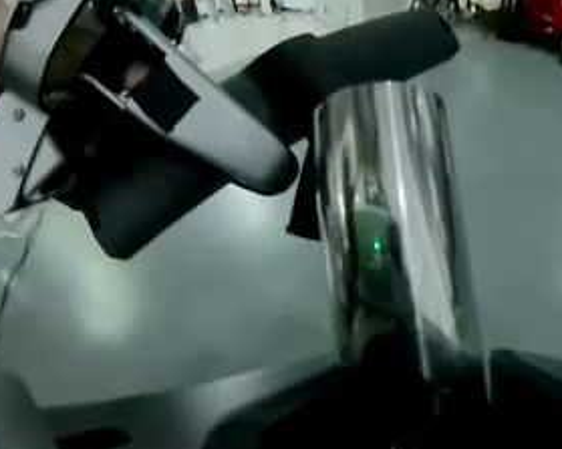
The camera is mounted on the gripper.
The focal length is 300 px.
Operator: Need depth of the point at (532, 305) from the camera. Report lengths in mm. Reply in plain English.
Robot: The picture puts the point at (532, 305) at a depth of 334 mm.
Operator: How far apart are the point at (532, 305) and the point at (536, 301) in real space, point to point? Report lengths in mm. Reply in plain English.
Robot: Taking depth into account, the point at (532, 305) and the point at (536, 301) are 10 mm apart.
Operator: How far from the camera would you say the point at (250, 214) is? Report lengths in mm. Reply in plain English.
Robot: The camera is separated from the point at (250, 214) by 677 mm.
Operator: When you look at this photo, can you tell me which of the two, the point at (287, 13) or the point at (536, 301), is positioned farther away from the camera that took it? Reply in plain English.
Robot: Comparing the point at (536, 301) and the point at (287, 13), the more distant object is the point at (287, 13).
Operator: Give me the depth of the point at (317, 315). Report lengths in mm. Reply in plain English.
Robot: The point at (317, 315) lies at roughly 466 mm from the camera.
